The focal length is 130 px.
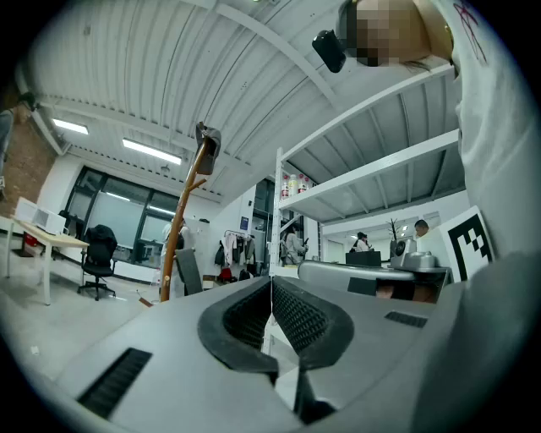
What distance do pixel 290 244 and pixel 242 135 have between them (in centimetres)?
224.9

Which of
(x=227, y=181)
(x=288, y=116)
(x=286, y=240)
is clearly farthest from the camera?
(x=227, y=181)

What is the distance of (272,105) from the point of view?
1408 millimetres

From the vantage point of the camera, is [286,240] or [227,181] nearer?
[286,240]

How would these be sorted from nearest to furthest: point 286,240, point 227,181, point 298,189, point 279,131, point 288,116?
point 298,189, point 288,116, point 279,131, point 286,240, point 227,181

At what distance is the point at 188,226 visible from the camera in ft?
9.37

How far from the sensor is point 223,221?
3.85 metres

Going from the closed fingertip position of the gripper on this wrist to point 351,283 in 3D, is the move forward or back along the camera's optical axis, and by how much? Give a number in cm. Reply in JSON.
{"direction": "back", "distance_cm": 2.5}

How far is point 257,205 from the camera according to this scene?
5.10 meters

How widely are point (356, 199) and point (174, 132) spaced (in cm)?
269.7

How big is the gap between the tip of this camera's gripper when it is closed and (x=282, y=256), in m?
2.48

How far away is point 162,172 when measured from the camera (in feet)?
8.96

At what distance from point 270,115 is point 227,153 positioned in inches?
44.51

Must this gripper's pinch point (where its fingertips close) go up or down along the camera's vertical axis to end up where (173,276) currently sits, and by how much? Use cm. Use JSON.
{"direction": "down", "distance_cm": 110.7}

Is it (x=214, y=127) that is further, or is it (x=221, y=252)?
(x=221, y=252)

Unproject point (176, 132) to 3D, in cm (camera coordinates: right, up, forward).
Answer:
(-161.9, 144.0, 164.6)

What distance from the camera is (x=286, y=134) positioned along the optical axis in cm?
182.2

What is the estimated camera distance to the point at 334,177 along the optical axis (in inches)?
45.92

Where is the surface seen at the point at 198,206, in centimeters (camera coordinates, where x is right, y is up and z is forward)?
(-216.2, 29.2, 348.3)

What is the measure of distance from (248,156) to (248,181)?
0.62 metres

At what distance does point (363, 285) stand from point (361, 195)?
2.644 feet

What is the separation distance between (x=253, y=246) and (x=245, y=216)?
1072 mm

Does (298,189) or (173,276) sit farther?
(173,276)

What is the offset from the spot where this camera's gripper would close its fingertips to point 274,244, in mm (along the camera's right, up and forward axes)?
(11, -123, 675)

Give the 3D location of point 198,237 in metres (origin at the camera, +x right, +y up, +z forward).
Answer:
(-1.874, -0.531, 3.003)

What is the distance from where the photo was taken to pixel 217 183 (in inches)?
129.73

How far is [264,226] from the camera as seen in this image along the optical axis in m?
5.09
